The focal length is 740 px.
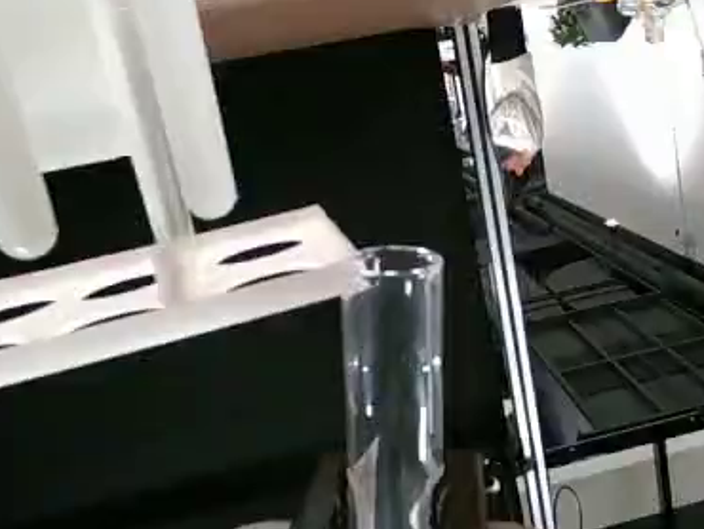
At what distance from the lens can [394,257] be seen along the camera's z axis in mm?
137

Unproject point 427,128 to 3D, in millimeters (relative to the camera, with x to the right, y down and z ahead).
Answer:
(135, -241, 1301)

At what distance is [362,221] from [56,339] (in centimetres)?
120.2

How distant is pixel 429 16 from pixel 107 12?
0.88m

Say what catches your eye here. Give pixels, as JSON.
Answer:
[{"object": "clear glass test tube", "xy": [396, 448]}]

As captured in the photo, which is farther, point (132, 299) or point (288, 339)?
point (288, 339)

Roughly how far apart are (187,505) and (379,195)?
68.9 centimetres

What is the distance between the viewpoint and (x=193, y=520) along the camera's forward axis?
1.45 meters

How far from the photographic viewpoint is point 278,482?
4.748ft

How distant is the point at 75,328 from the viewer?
0.530ft

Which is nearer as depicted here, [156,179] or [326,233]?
[156,179]

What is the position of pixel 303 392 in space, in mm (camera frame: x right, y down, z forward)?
(-87, 240, 1411)

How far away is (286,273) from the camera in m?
0.16

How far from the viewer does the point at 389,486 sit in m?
0.14

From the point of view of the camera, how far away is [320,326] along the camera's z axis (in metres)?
1.39

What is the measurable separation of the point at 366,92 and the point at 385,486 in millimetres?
1195

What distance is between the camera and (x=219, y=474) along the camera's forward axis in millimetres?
1436

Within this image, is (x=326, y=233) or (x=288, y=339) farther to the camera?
(x=288, y=339)
